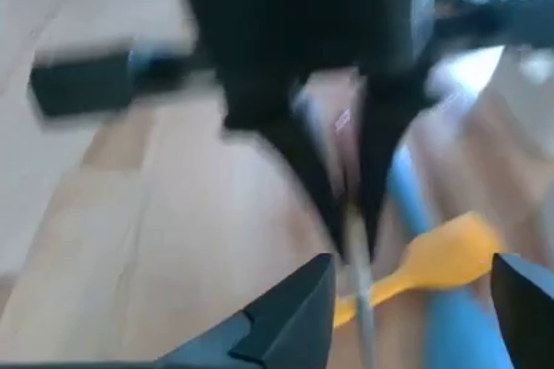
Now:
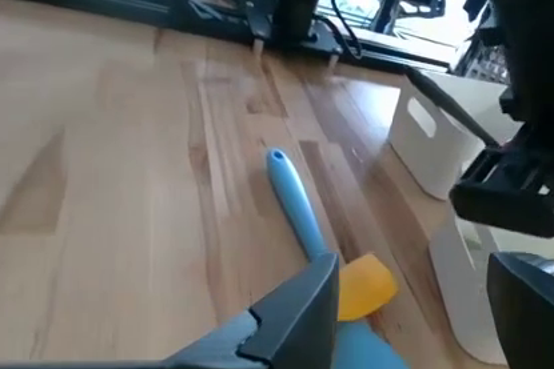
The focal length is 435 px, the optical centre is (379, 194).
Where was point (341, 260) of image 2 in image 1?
[437, 220]
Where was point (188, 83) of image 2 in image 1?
hidden
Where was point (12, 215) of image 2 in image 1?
[104, 151]
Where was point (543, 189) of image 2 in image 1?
moved
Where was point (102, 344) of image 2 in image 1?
[185, 291]
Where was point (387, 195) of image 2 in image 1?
[489, 151]
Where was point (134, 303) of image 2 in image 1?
[218, 250]
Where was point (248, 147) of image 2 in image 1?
[338, 92]
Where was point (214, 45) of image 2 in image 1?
out of view
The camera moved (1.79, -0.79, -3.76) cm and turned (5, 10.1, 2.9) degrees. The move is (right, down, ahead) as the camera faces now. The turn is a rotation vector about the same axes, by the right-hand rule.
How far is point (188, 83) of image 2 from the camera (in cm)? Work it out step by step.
Match in image 1: hidden, so can't triangulate
Depth by eye ~ 44.7 cm
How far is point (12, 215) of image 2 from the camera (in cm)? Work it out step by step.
Match in image 1: (104, 151)
Lens distortion: too large to triangulate
Depth by eye ~ 25.7 cm
